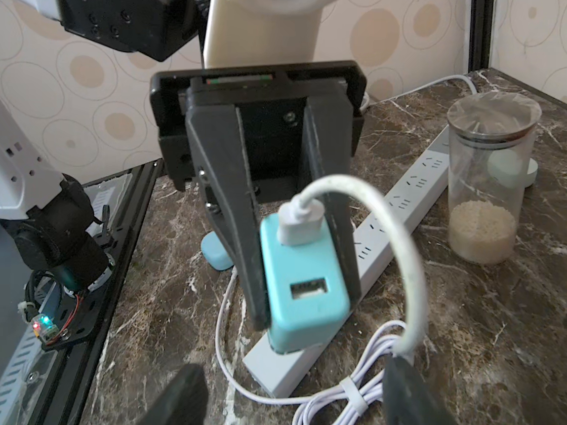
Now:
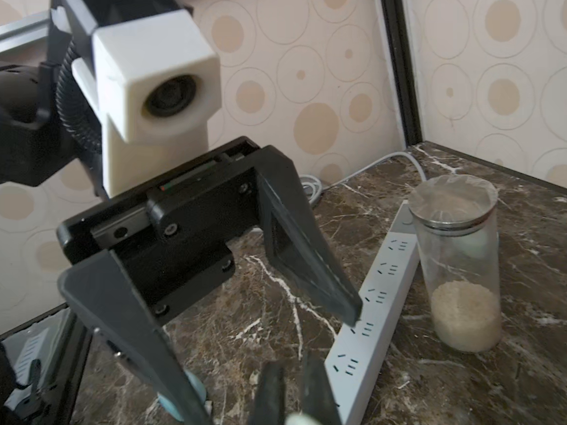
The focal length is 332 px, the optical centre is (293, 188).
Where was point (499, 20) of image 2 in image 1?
out of view
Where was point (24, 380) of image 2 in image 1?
[99, 217]
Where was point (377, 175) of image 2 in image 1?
[428, 97]
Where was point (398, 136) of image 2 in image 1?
[462, 59]
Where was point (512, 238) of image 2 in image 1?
[552, 174]
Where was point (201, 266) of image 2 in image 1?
moved
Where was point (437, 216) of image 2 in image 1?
[473, 127]
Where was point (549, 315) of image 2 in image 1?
[565, 246]
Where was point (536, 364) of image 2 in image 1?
[536, 282]
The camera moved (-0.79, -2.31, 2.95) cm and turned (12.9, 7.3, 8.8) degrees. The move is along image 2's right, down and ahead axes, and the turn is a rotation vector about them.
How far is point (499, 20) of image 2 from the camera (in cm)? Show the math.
Same point in image 1: out of view, so can't triangulate
Estimated depth ≈ 50.7 cm
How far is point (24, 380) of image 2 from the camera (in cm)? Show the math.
Same point in image 1: (99, 217)
Lens distortion: small, but non-square pixels can throw off triangulation
Estimated depth ≈ 49.3 cm
